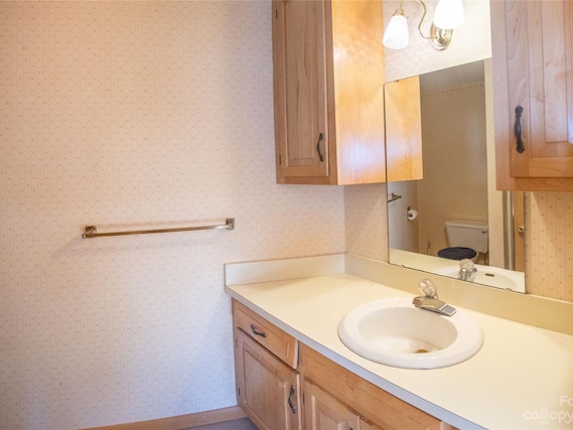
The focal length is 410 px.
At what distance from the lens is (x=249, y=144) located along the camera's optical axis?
2.13m

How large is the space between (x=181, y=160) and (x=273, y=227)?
578mm

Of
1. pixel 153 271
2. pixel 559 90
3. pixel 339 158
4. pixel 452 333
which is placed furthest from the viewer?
pixel 153 271

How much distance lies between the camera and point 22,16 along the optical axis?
6.09 feet

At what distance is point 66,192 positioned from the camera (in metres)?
1.91

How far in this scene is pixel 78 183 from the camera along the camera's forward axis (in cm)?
192

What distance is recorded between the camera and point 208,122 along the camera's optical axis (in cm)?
207

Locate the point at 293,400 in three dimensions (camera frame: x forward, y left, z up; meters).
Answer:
(1.52, -0.03, -0.69)

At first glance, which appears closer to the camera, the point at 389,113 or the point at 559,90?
the point at 559,90

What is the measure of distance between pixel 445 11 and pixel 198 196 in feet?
4.38

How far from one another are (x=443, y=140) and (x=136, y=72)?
4.75ft

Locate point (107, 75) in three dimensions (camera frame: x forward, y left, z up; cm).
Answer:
(194, 85, 66)

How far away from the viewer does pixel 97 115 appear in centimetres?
193

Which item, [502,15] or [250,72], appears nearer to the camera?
[502,15]

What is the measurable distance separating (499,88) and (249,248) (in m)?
1.41

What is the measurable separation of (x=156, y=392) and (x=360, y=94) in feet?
5.65

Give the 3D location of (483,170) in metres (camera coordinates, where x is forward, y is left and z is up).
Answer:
(1.48, -0.71, 0.16)

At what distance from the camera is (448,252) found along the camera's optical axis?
1.64 meters

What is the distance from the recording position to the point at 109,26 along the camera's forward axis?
1.94 metres

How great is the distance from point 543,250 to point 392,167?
72 centimetres

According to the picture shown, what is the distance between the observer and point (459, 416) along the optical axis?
0.86 m

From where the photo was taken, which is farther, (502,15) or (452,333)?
(452,333)

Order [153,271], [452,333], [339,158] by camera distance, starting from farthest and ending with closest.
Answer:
[153,271], [339,158], [452,333]
